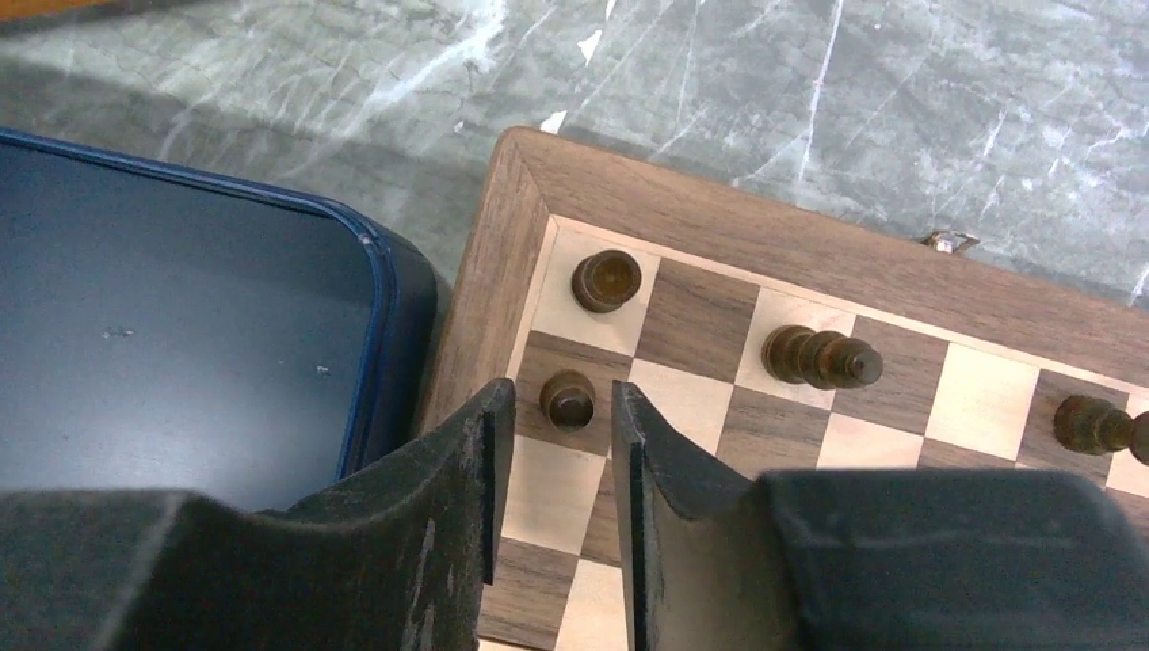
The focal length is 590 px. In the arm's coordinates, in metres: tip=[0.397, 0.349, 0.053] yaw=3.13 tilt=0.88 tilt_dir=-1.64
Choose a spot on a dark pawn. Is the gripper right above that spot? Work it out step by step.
Dark pawn: pixel (568, 399)
Where the gripper would land: (561, 391)
Gap right in the picture ≈ 0.002 m
Gap up in the picture ≈ -0.002 m
Picture right, in the arm's axes = (cos(yaw), sin(yaw)) = (cos(3.13), sin(3.13)) = (-1.000, 0.012)
Picture up, in the arm's axes = (-sin(yaw), cos(yaw)) = (-0.012, -1.000)
Move = gap right * picture right + gap up * picture up = 0.002 * (-1.000, 0.012) + (-0.002) * (-0.012, -1.000) = (-0.002, 0.002) m
New position = tip + move = (0.397, 0.349) + (-0.002, 0.002) = (0.395, 0.351) m
Length of the move = sqrt((-0.002)^2 + 0.002^2) = 0.003 m
Lined up (within 0.02 m)? 0.003 < 0.02, so yes
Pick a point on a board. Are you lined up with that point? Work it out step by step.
Board: pixel (813, 251)
Where the gripper would land: (561, 391)
Gap right in the picture ≈ 0.075 m
Gap up in the picture ≈ 0.040 m
Picture right, in the arm's axes = (cos(yaw), sin(yaw)) = (cos(3.13), sin(3.13)) = (-1.000, 0.012)
Picture up, in the arm's axes = (-sin(yaw), cos(yaw)) = (-0.012, -1.000)
Move = gap right * picture right + gap up * picture up = 0.075 * (-1.000, 0.012) + 0.040 * (-0.012, -1.000) = (-0.075, -0.039) m
New position = tip + move = (0.397, 0.349) + (-0.075, -0.039) = (0.322, 0.310) m
Length of the move = sqrt((-0.075)^2 + (-0.039)^2) = 0.085 m
Lined up (within 0.02 m)? 0.085 >= 0.02, so no
